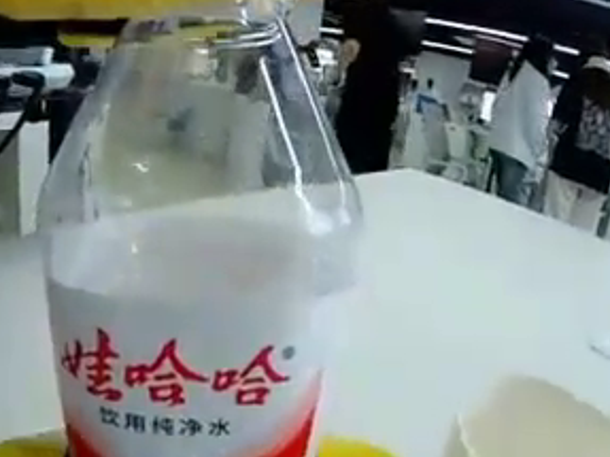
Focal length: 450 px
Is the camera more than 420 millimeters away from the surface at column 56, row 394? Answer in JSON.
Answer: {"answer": false}
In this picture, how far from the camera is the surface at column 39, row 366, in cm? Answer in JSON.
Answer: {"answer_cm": 20}
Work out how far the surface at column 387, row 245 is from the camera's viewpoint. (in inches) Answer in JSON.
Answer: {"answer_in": 20}
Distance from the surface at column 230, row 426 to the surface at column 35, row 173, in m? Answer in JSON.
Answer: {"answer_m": 1.85}
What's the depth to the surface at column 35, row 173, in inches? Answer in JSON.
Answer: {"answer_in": 61}
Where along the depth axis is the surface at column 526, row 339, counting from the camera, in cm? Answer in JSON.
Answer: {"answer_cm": 35}
